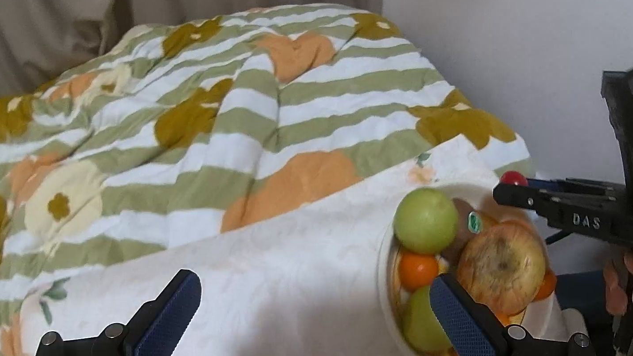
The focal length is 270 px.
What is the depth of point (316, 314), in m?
0.22
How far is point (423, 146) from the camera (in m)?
0.47
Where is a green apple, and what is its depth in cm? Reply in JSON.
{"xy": [423, 330], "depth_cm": 16.4}
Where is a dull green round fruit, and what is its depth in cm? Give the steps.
Position in the image: (425, 222)
Edge pixels: (416, 252), (437, 189)
Size in the image = √((437 − 416)² + (252 − 189)²) = 66 px
Real size ≈ 5.0 cm
Distance = focal length × real size / size in the image = 270 × 5.0 / 66 = 20.5 cm
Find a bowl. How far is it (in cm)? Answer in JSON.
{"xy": [534, 318], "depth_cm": 18.8}
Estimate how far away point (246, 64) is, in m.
0.60
